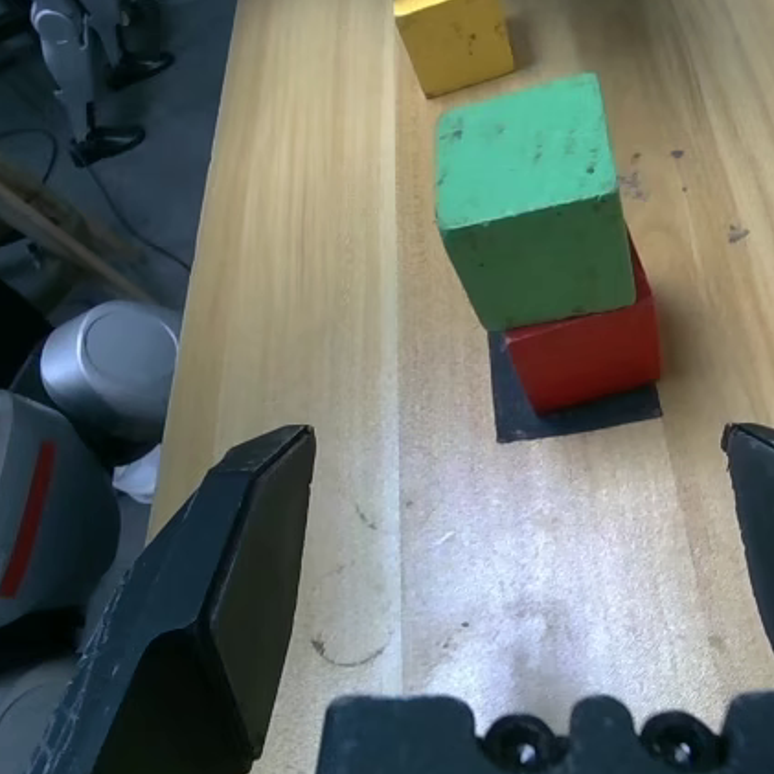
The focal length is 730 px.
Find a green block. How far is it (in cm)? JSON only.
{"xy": [530, 203], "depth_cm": 15.6}
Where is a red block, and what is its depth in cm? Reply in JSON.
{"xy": [578, 359], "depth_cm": 20.1}
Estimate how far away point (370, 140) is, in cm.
30.7
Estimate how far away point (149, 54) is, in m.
2.121
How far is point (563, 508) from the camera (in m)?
0.207
